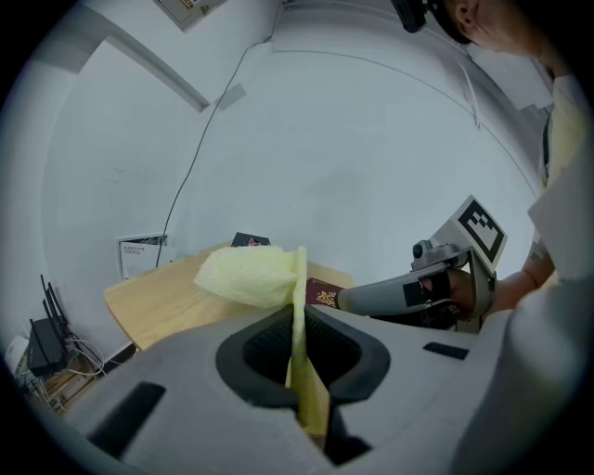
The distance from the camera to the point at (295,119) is 0.608 metres.
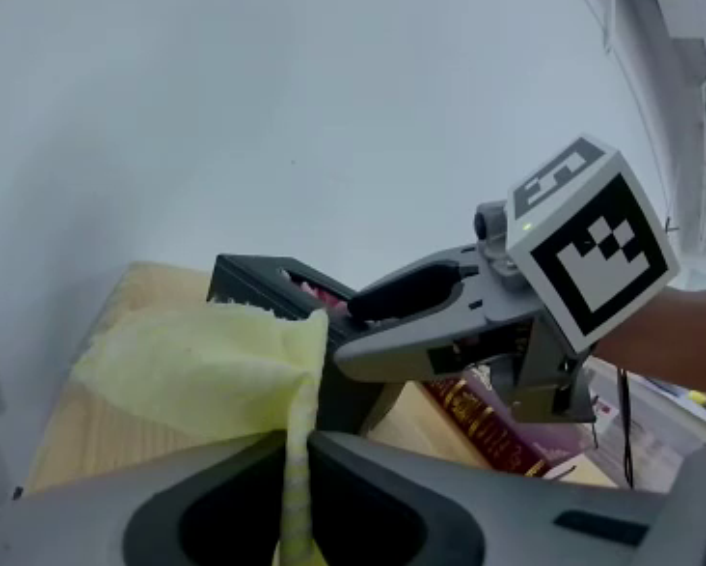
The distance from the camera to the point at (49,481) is 0.088 metres.
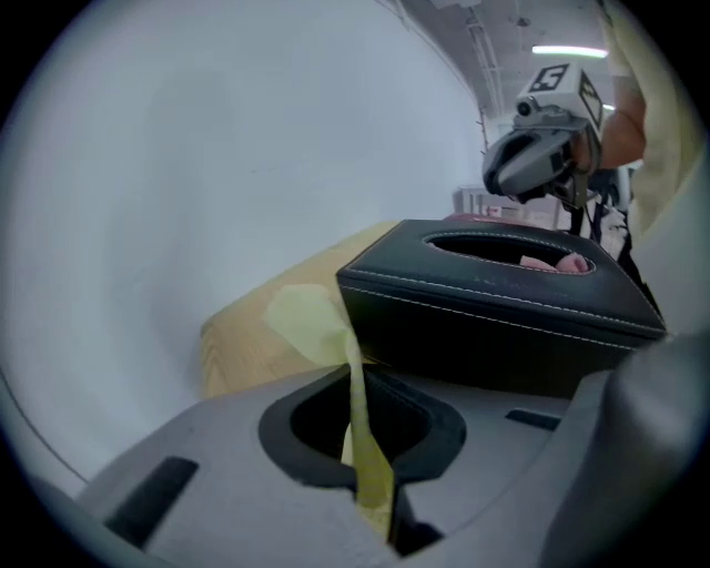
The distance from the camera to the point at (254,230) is 0.312 metres.
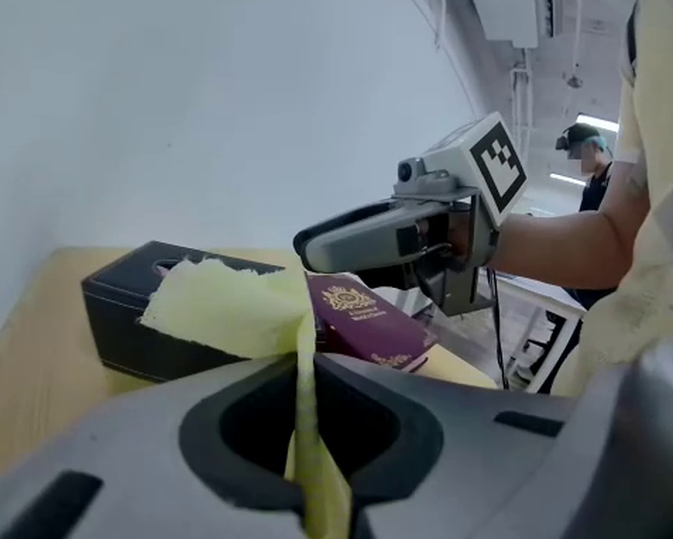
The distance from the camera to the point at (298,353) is 0.101 metres.
